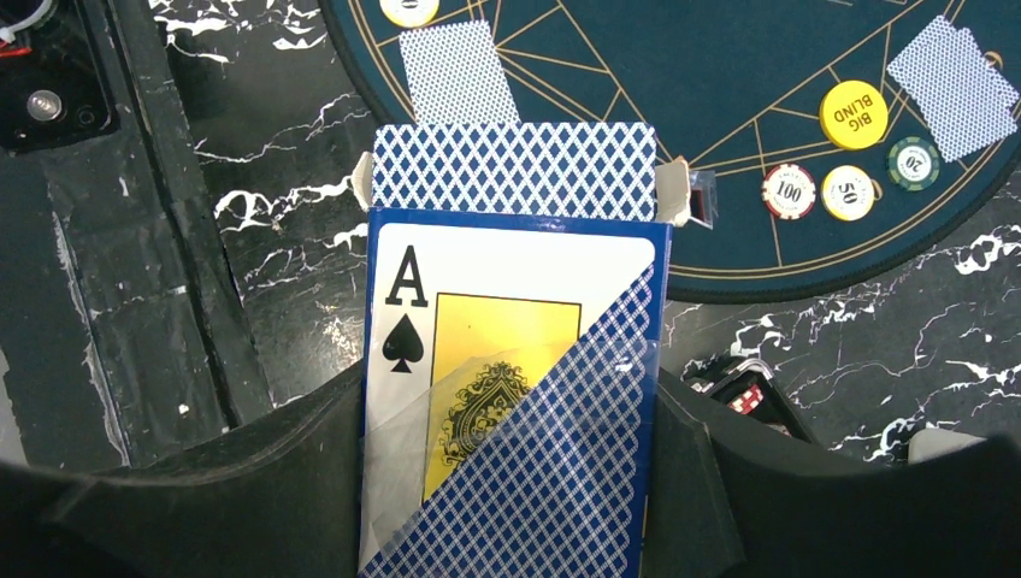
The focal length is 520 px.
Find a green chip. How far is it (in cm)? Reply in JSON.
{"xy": [913, 159], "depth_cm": 38.3}
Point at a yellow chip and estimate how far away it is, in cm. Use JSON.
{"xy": [853, 111], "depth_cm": 37.9}
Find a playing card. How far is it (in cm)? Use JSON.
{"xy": [505, 283], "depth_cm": 11.1}
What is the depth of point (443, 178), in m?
0.116
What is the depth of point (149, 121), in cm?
34.5
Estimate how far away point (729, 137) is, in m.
0.372
